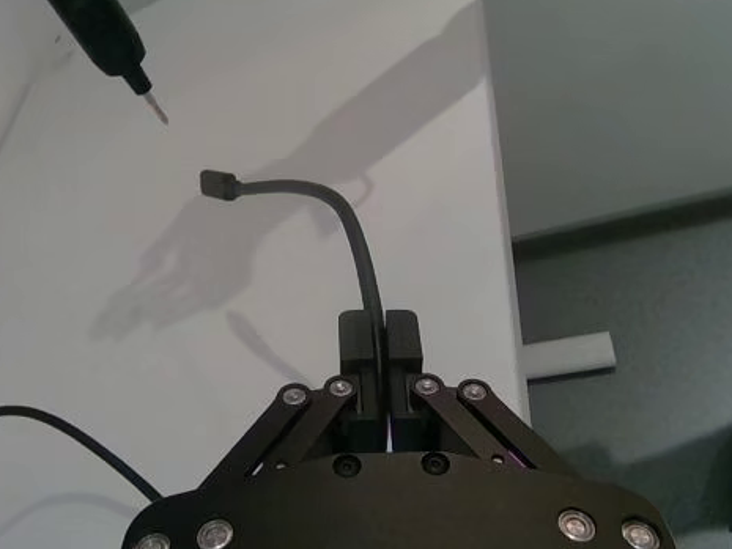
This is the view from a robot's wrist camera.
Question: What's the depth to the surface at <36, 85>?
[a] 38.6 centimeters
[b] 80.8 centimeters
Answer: b

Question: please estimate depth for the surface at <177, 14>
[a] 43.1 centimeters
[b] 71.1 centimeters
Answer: b

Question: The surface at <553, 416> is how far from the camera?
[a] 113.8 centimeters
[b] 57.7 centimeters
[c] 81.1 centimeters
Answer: a

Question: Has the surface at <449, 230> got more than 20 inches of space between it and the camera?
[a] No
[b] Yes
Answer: a

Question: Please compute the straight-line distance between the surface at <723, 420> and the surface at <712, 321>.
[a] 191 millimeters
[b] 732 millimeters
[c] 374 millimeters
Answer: a

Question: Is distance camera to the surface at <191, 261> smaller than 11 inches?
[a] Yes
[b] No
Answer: b

